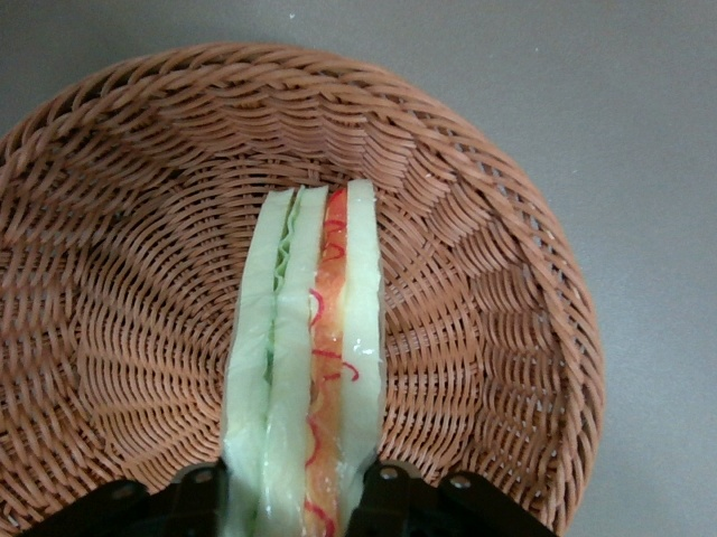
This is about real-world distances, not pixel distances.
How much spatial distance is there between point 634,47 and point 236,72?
179 mm

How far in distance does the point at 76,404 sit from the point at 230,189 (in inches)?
5.74

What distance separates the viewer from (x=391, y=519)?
9.1 cm

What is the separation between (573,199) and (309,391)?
0.538 feet

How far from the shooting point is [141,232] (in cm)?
21.3

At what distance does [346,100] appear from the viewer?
0.158 meters

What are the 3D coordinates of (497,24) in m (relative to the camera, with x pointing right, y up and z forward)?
(0.063, 0.116, 0.200)

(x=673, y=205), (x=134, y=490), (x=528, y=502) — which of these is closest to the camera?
(x=134, y=490)

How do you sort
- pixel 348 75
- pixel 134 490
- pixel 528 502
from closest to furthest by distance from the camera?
1. pixel 134 490
2. pixel 348 75
3. pixel 528 502

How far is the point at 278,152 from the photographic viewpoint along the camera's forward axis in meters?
0.203

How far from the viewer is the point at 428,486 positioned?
0.111 metres

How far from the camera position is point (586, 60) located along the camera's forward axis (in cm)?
20.2

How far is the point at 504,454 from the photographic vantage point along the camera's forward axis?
20.4cm

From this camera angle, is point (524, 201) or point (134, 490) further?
point (524, 201)

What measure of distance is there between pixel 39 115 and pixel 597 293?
0.260 metres

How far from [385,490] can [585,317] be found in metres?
0.105

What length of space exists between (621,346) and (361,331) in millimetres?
165

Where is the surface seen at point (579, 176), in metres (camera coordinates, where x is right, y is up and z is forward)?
(0.107, 0.048, 0.211)

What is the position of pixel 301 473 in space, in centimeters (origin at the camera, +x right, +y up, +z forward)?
(-1.6, -5.4, 11.7)

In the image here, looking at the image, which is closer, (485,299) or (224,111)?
(224,111)

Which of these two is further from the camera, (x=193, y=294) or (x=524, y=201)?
(x=193, y=294)

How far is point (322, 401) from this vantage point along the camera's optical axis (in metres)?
0.126

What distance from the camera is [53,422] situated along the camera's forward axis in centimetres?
22.5
